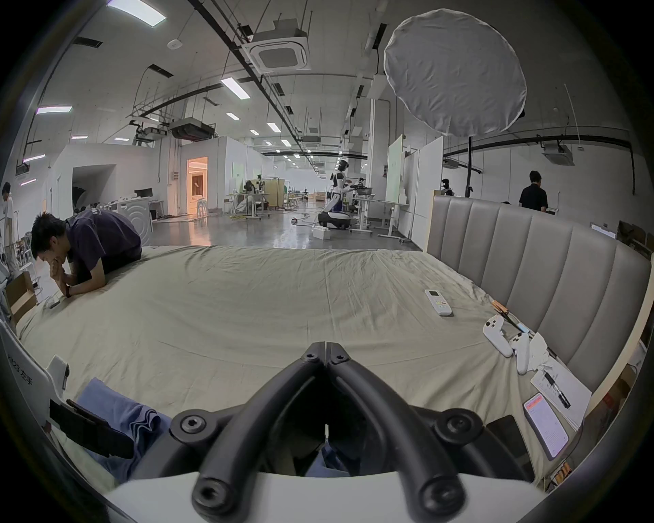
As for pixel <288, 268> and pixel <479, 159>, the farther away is pixel <479, 159>.
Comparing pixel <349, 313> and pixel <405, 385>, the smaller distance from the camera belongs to pixel <405, 385>.
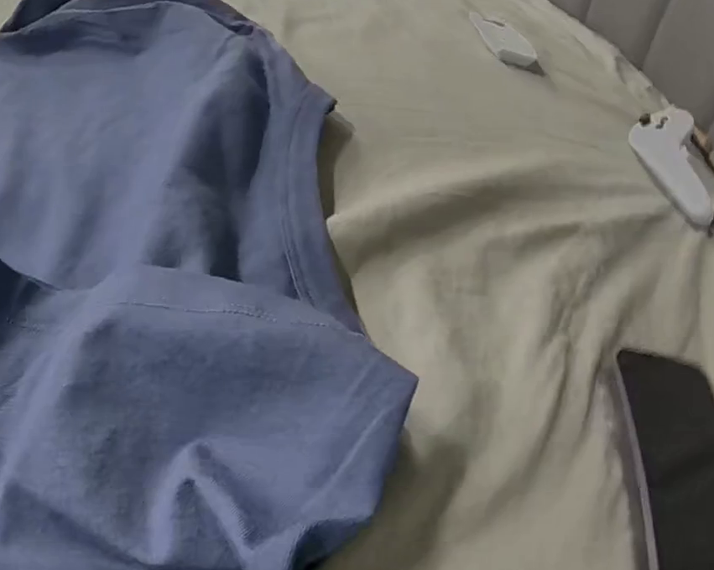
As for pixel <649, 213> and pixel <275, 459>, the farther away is pixel <649, 213>.
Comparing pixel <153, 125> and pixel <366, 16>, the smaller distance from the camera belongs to pixel <153, 125>.
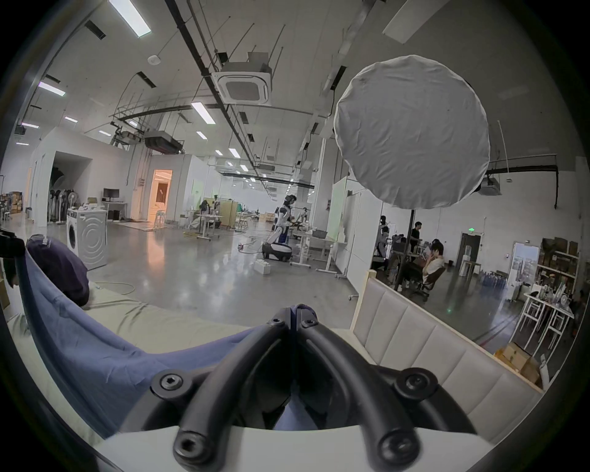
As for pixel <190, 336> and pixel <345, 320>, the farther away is pixel <345, 320>.
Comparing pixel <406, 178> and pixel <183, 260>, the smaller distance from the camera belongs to pixel <406, 178>.
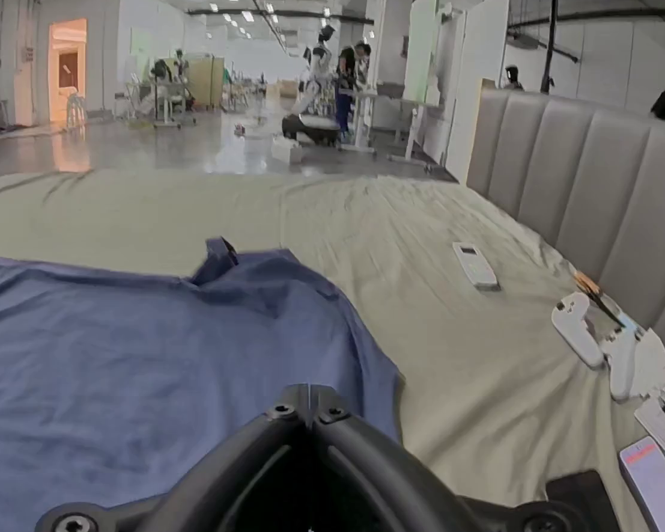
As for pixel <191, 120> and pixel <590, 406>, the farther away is pixel <191, 120>.
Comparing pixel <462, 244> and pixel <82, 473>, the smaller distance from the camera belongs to pixel <82, 473>.
